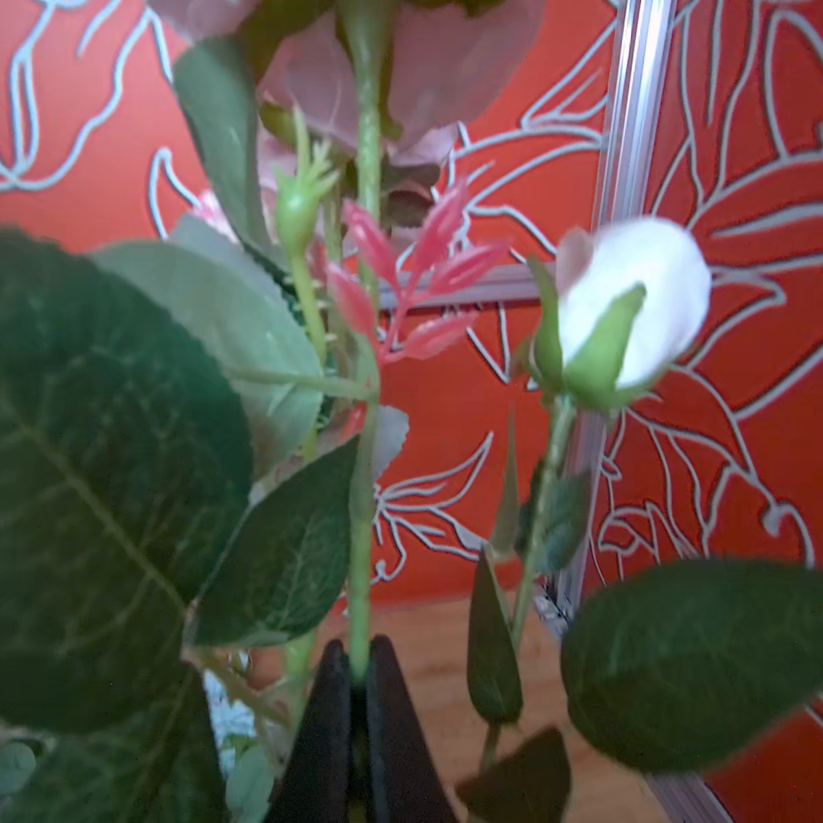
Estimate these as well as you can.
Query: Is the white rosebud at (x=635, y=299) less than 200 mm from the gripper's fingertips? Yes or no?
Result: Yes
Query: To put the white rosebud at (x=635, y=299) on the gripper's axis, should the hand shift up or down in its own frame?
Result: Up
